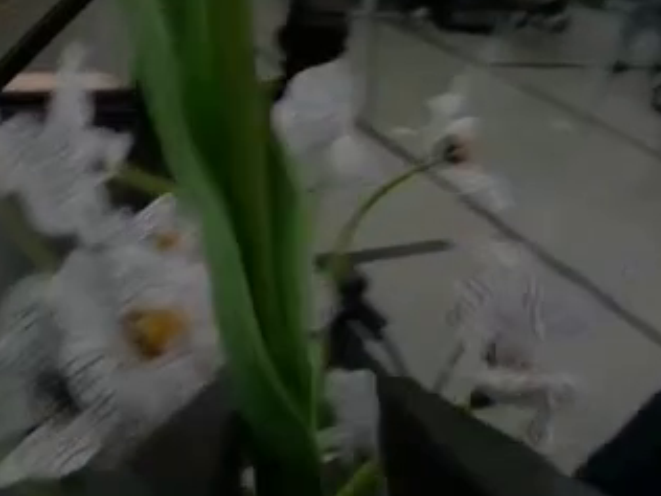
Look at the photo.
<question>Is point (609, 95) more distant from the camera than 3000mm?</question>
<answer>Yep.</answer>
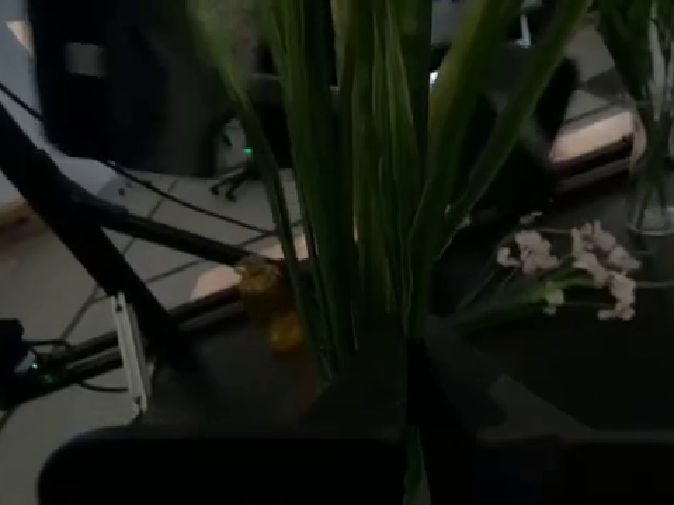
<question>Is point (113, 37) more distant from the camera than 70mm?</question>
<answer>Yep.</answer>
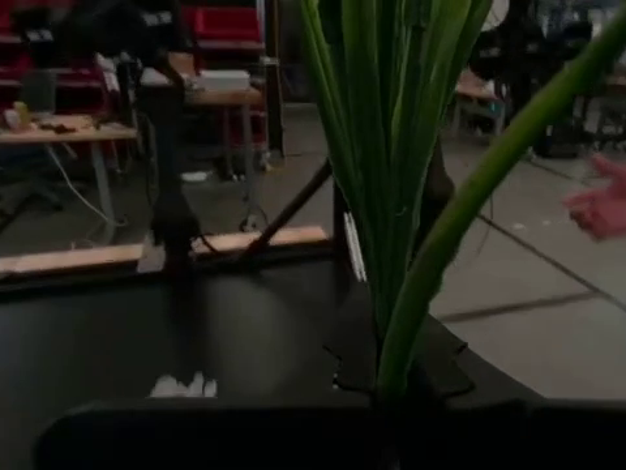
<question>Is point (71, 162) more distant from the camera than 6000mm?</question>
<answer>Nope.</answer>
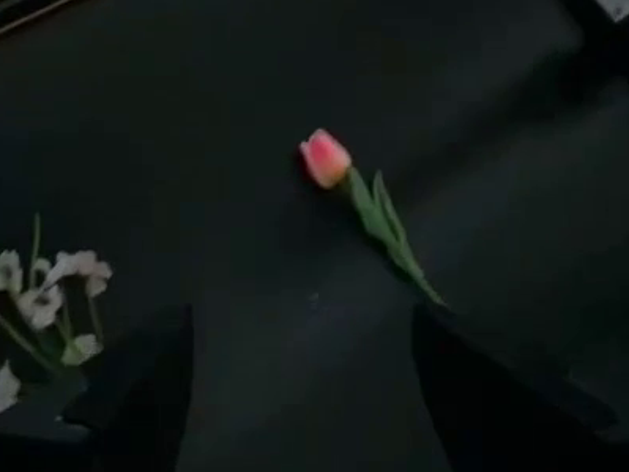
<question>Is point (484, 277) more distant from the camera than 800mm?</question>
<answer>Nope.</answer>
